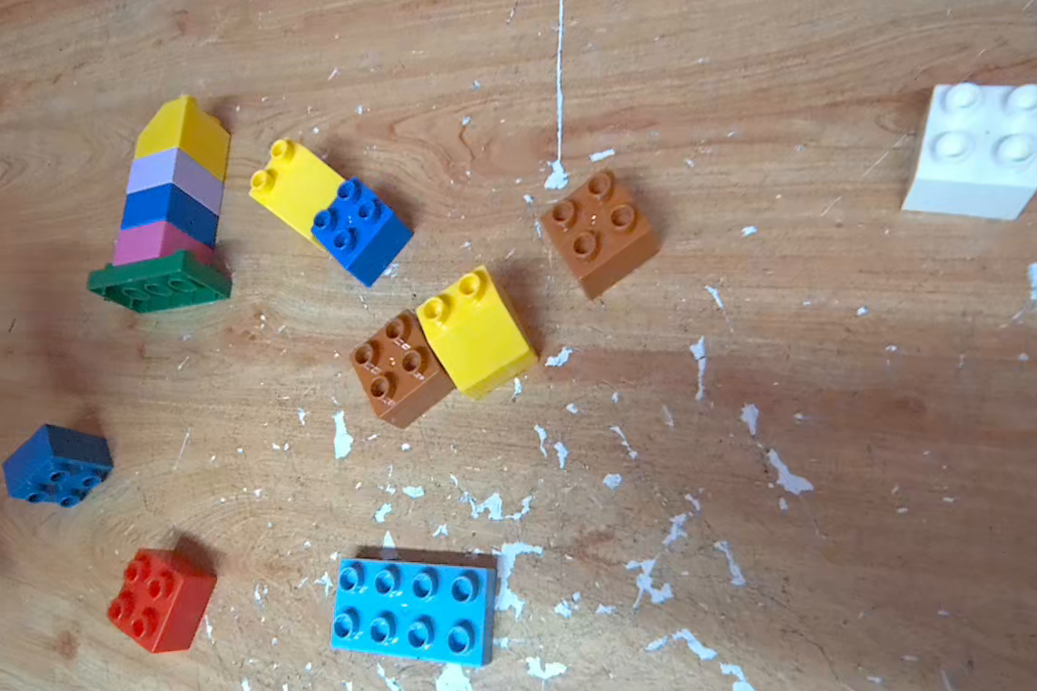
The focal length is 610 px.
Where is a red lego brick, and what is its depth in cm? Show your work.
Position in the image: (165, 589)
Edges: (122, 584), (201, 619)
Apparent size = √((201 − 122)² + (619 − 584)²) = 86 px
True size ≈ 3.7 cm
Depth = focal length × true size / apparent size = 610 × 3.7 / 86 = 26.2 cm
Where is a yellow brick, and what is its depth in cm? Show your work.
Position in the image: (474, 336)
Edges: (446, 290), (504, 381)
Apparent size = √((504 − 446)² + (381 − 290)²) = 108 px
True size ≈ 3.9 cm
Depth = focal length × true size / apparent size = 610 × 3.9 / 108 = 22.0 cm
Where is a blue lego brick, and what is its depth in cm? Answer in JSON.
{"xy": [414, 608], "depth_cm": 22.9}
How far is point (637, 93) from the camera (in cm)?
26.0
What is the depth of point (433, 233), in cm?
28.1
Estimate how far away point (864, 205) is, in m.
0.215
